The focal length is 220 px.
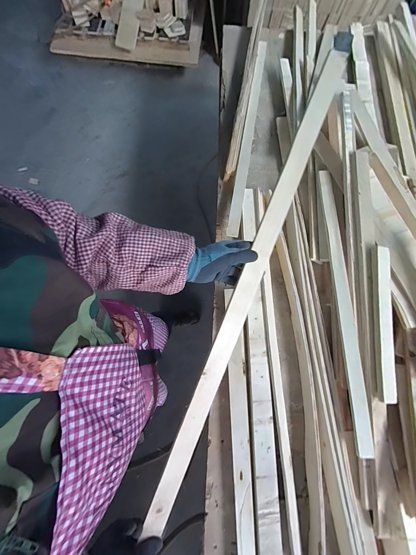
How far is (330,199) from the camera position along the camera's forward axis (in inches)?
25.24

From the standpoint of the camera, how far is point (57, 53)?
4.942 feet

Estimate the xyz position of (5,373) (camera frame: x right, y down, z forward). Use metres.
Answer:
(-0.141, 0.066, 0.150)

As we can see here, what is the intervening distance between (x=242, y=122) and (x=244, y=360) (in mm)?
811

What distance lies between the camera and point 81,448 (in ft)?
0.63

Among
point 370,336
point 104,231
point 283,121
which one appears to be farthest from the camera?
point 283,121

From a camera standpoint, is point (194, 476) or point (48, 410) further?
point (194, 476)

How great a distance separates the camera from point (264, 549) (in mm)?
473

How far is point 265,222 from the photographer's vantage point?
411 mm

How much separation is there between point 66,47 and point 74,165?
829mm

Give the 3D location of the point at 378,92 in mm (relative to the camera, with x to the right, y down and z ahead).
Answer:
(688, -744, 871)

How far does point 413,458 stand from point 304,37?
1501mm

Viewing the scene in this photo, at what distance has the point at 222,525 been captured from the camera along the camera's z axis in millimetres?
509

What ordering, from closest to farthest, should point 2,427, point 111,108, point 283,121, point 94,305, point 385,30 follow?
point 2,427, point 94,305, point 283,121, point 385,30, point 111,108

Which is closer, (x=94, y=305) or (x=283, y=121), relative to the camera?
(x=94, y=305)

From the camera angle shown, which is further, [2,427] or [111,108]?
[111,108]

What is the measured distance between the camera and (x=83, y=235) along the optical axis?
27.7 centimetres

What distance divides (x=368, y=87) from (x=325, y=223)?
2.298ft

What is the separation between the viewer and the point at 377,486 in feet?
1.59

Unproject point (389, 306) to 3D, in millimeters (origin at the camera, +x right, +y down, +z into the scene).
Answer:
(448, 71, 534)

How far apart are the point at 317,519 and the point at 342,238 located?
70.2 centimetres

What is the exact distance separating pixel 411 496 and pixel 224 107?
1.26m

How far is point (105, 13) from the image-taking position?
1449 millimetres
